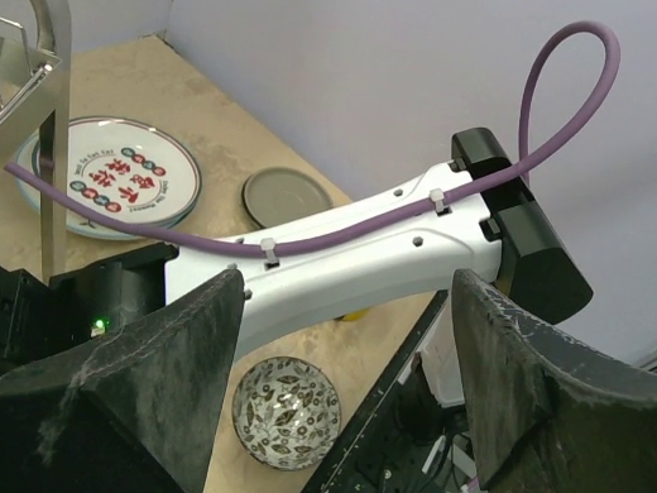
[request] Looking at this photo, what's the depth of the bowl at (286, 407)?
(a) 56 centimetres (b) 26 centimetres
[reply] a
[request] How wide does the hand have to open to take the bowl at (286, 407)?
(a) 5 centimetres (b) 11 centimetres (c) 24 centimetres
[reply] b
[request] Could you work out the distance between the rack at (36, 70) and the bowl at (286, 407)?
(a) 21 centimetres (b) 5 centimetres (c) 43 centimetres (d) 11 centimetres
[reply] c
